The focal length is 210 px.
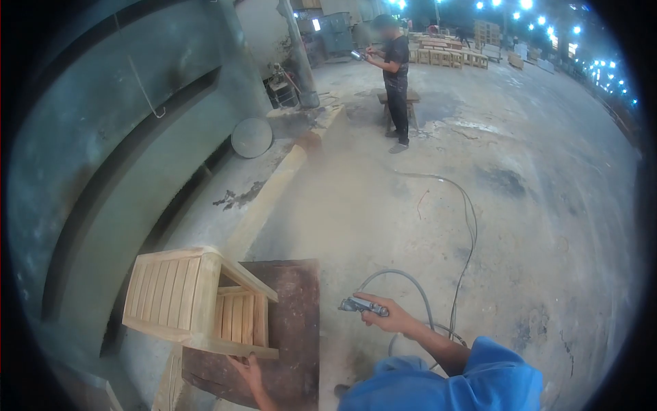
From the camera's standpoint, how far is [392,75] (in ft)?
5.645

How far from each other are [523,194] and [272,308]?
2.447 meters

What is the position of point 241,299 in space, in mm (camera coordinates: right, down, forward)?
(-371, 384, 754)

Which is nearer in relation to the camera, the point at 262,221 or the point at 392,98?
the point at 262,221

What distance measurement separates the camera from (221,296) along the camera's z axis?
0.782m

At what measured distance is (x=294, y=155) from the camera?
1848mm

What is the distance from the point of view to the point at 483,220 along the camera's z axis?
4.877 feet

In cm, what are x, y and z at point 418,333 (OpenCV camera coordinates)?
(18.4, 26.8, 35.7)

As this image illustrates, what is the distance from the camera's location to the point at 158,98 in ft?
4.241

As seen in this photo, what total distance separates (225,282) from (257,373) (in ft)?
2.712

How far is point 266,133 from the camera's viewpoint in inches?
111.51

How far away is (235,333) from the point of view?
2.169 ft

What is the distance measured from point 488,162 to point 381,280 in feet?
6.314

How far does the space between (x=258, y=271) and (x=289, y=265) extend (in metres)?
0.166

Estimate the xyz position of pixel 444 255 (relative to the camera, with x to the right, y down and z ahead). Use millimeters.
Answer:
(877, 378, 1434)

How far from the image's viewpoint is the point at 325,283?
4.995ft

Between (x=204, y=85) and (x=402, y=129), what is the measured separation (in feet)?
8.094

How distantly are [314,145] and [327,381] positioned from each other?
1984 mm

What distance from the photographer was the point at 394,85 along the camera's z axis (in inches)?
71.20
